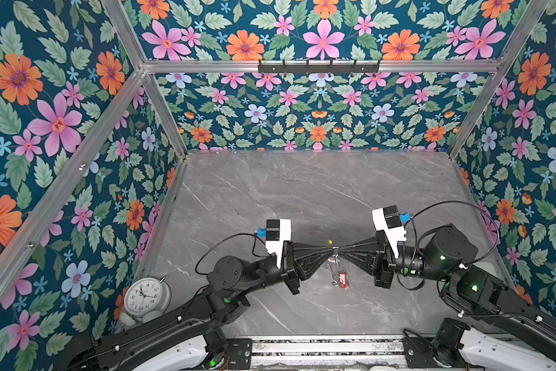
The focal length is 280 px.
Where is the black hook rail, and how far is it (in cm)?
(331, 68), 93.3 cm
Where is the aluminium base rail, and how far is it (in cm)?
(273, 353), 76.9 cm
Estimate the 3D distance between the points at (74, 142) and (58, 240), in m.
0.239
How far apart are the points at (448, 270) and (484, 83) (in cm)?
82.2
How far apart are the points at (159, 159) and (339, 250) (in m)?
0.866
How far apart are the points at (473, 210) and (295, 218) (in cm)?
69.4
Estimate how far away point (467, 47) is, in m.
0.920
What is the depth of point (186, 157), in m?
1.245
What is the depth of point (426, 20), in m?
0.850
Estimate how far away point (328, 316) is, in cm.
82.1
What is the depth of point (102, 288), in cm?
79.8
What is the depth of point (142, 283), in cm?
83.6
